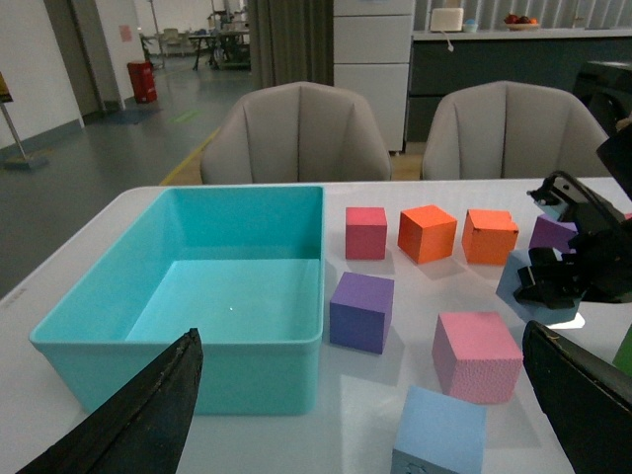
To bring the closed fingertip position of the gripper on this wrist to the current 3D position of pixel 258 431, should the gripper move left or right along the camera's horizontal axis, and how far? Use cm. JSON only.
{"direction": "left", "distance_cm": 6.1}

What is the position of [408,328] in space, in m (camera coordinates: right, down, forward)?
(0.108, 0.101, 0.463)

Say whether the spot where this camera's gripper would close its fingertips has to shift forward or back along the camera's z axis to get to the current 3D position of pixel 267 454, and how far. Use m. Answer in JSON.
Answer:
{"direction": "forward", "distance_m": 0.234}

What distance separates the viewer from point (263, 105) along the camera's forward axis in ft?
3.381

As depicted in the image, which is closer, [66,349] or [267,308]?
[66,349]

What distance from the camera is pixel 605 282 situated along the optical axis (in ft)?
1.074

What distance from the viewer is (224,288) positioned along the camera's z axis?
1.756ft

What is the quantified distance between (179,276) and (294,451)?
315 mm

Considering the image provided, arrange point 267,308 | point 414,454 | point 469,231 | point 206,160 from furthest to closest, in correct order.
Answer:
point 206,160, point 469,231, point 267,308, point 414,454

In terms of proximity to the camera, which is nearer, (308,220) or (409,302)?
(409,302)

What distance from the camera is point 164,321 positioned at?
48.1cm

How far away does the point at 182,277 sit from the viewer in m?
0.557

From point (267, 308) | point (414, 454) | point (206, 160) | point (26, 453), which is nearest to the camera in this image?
point (414, 454)

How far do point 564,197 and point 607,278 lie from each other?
0.077 meters

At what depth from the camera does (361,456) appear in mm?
331

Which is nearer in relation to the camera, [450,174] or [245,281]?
[245,281]

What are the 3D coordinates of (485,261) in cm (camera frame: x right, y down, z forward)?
(24.3, 2.7, 56.3)

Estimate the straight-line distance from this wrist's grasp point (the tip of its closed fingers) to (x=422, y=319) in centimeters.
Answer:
39.9

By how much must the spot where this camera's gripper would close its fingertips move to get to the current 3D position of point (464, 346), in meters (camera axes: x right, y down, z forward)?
(0.123, 0.071, 0.247)

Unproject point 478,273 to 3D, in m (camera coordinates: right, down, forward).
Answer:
(0.230, 0.043, 0.556)

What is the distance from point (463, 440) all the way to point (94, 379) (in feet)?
0.982

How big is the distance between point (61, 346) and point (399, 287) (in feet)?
1.266

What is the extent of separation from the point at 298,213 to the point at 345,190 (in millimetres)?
264

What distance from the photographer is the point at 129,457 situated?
0.068 meters

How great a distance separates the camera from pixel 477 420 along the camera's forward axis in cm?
28.7

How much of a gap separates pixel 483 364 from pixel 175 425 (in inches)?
12.43

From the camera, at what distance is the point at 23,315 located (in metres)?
0.507
